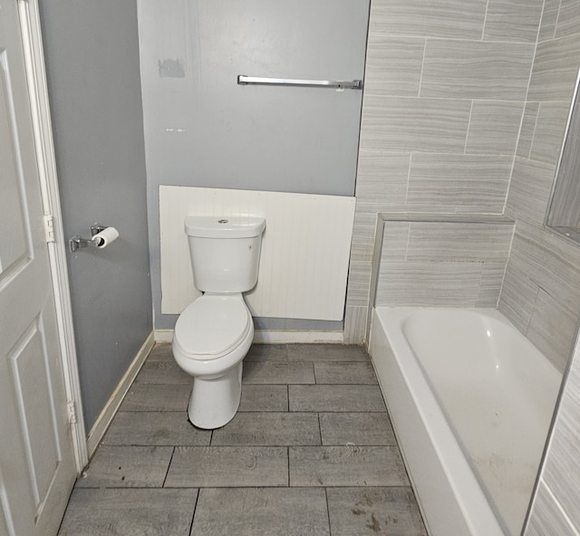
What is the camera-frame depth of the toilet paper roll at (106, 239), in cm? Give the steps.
Opposite edges: (94, 245), (117, 230)
Physical size parallel to the image plane ≈ 9.7 cm
Size in pixels = √((117 − 94)² + (245 − 230)²) = 27 px
Focal length ≈ 470 px
Depth = focal length × physical size ÷ size in pixels = 470 × 9.7 ÷ 27 = 168.9 cm
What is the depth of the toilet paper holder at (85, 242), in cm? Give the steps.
Opposite edges: (70, 250), (107, 226)
Physical size parallel to the image plane ≈ 15.3 cm
Size in pixels = √((107 − 70)² + (250 − 226)²) = 44 px
Depth = focal length × physical size ÷ size in pixels = 470 × 15.3 ÷ 44 = 163.4 cm
